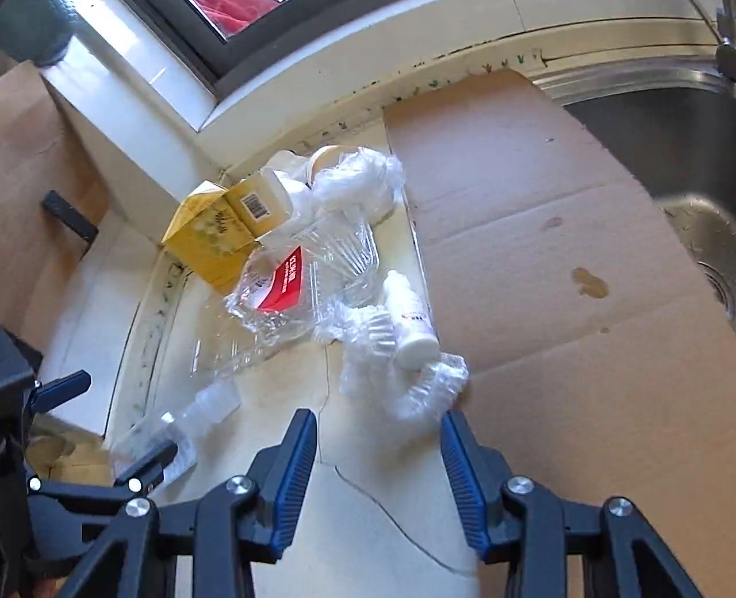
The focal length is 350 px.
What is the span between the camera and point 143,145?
1.083 ft

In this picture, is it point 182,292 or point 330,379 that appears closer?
point 330,379

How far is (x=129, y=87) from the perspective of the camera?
1.019 feet

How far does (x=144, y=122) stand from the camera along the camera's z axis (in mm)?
334

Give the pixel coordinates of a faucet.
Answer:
(728,17)

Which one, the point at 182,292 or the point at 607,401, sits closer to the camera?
the point at 607,401

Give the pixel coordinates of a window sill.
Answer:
(492, 6)

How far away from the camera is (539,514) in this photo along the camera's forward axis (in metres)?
0.06

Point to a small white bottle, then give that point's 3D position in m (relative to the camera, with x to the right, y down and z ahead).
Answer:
[411, 328], at (0.023, 0.015, 0.185)

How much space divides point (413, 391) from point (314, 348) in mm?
92

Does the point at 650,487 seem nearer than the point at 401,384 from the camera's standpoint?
Yes

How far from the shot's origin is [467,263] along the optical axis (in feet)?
0.69

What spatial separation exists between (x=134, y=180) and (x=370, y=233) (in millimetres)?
308

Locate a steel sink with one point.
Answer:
(733, 230)

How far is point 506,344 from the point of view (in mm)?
172

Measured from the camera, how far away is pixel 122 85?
0.30 m

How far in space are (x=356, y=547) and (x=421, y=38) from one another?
0.47 m

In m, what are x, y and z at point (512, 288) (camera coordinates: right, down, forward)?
(0.081, -0.007, 0.187)

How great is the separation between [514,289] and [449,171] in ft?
0.41

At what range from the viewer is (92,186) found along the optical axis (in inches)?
11.80

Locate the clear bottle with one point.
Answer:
[187,420]

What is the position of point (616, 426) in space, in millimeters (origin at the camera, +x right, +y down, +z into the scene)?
(112, 56, 123)
